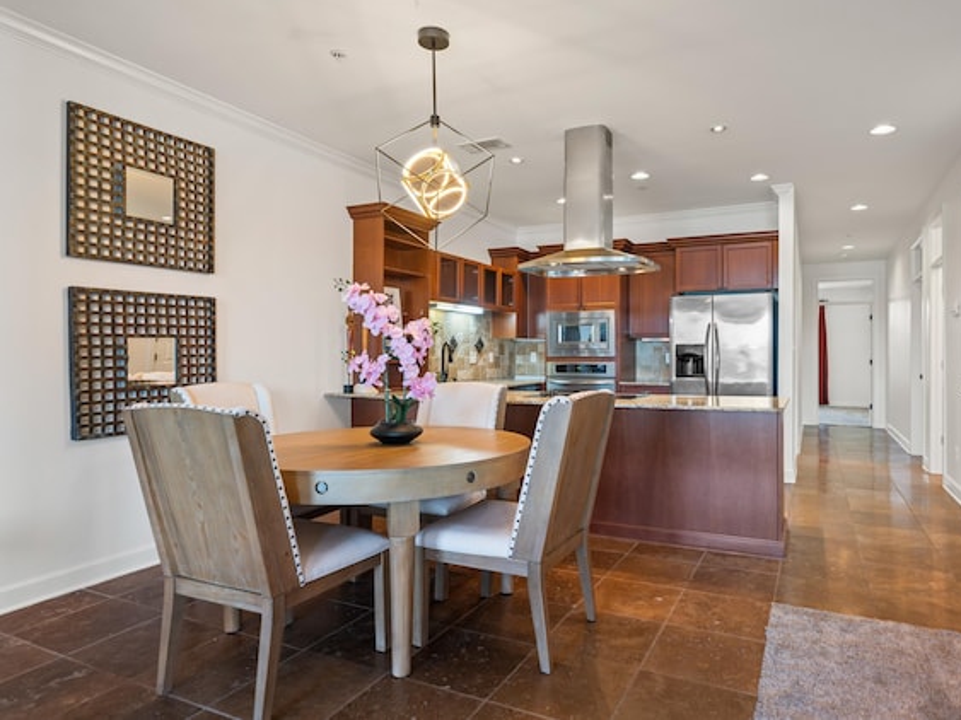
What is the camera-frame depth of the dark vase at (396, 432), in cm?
245.7
